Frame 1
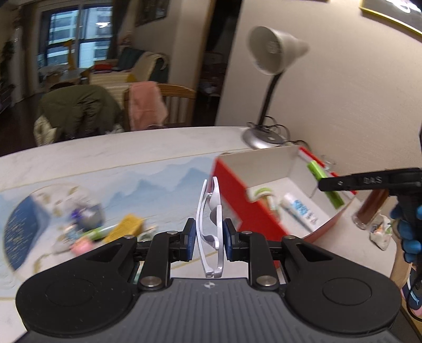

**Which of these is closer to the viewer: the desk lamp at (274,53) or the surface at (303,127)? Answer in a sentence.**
The desk lamp at (274,53) sits closer.

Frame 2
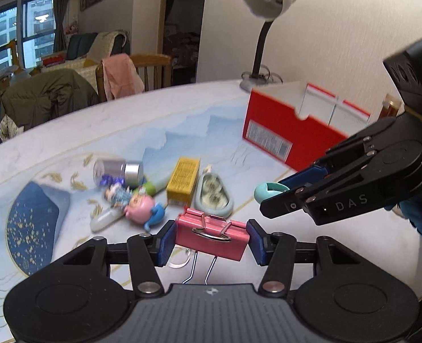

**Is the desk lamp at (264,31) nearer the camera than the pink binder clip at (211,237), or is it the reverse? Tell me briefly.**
The pink binder clip, by the look of it.

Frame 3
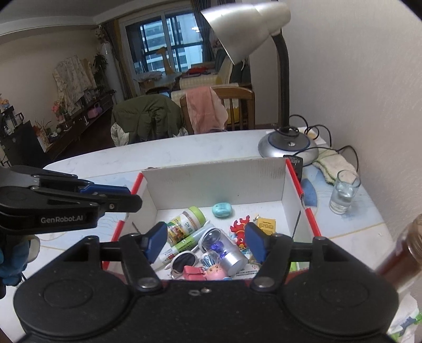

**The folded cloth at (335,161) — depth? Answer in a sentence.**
The depth is 45.0 centimeters.

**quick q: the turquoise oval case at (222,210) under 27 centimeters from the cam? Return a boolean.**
False

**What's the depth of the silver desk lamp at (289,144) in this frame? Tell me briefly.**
About 50.5 centimeters.

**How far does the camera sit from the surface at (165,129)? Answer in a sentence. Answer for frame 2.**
The camera is 43.7 centimeters from the surface at (165,129).

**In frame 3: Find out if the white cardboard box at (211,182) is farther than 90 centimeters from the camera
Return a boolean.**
False

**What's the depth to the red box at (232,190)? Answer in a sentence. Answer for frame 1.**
It's about 33.9 centimeters away.

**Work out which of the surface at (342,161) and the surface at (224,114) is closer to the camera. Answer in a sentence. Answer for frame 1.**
That's the surface at (342,161).

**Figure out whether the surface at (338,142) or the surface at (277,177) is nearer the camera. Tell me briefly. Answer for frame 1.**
Closer: the surface at (277,177)

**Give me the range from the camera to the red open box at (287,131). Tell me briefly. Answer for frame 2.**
Somewhere near 35.3 centimeters.

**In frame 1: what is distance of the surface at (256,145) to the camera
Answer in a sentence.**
The depth is 66.0 centimeters.

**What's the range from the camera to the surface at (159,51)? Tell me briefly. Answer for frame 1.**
201.7 centimeters from the camera.

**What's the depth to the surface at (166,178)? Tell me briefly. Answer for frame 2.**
Estimated at 30.1 centimeters.

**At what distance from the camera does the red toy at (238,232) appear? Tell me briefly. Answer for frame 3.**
About 30.3 centimeters.

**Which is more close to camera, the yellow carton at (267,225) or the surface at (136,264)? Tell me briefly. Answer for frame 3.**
Closer: the surface at (136,264)

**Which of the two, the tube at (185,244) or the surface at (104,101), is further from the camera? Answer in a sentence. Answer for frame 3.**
It's the surface at (104,101).

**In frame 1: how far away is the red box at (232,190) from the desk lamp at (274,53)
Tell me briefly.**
Roughly 39.4 centimeters in a straight line.

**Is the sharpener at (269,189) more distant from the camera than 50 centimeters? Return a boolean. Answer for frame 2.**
False

